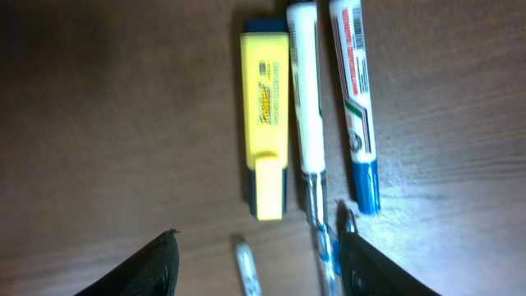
(1) Question for the scene: gripper goes 4 cm ahead in its facing direction — is the yellow highlighter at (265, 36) still beyond it?
Solution: Yes.
(2) How much reach is still needed along the approach axis to get level with the blue-capped marker at (349, 48) in centimeters? Just the number.
Solution: 8.0
(3) How far left/right must the TCP travel to sit in line with the yellow highlighter in centimeters?
Solution: 0.2 right
(4) How far is the blue-capped marker at (349, 48) displaced sideways from the gripper fingers in centimeters?
Solution: 4.7 right
